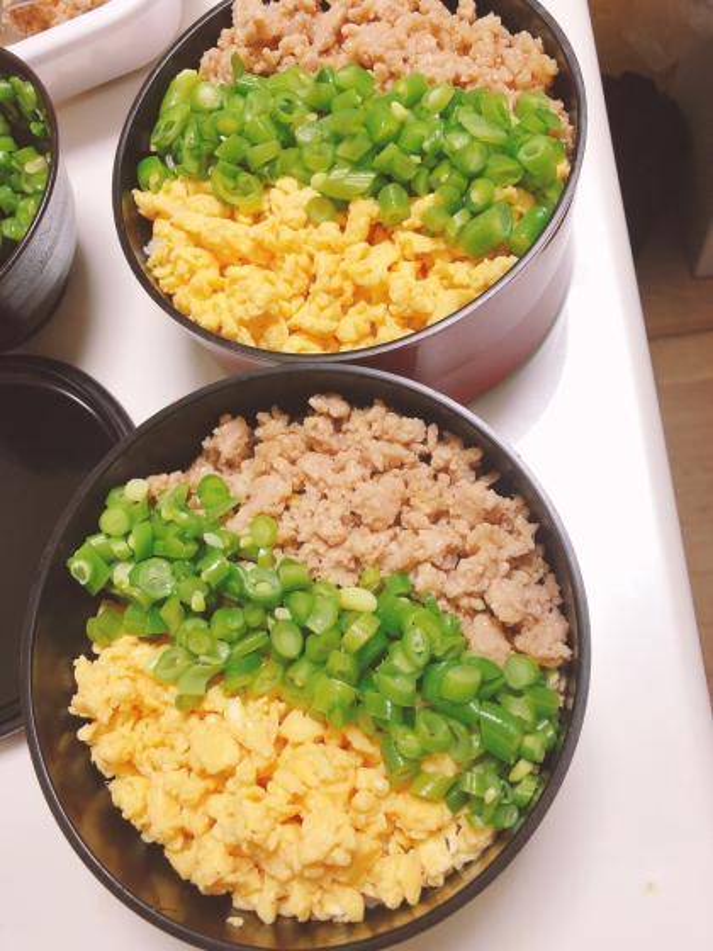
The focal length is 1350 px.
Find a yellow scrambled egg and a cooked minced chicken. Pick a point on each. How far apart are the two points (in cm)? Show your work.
Yellow scrambled egg: pixel (263, 797), depth ~ 30.3 cm
Cooked minced chicken: pixel (394, 517), depth ~ 32.3 cm
Gap in the image plane ~ 6.9 cm
Depth gap = 32.3 - 30.3 = 2.0 cm
Distance = sqrt(gap in the image plane**2 + depth gap**2) = sqrt(6.9**2 + 2.0**2) = 7.2 cm
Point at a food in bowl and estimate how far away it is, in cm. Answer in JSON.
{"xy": [320, 659], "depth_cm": 31.2}
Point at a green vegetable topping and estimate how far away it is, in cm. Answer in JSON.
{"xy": [318, 647], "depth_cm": 30.9}
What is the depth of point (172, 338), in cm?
39.1
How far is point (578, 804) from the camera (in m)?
0.33
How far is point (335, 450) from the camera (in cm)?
33.5
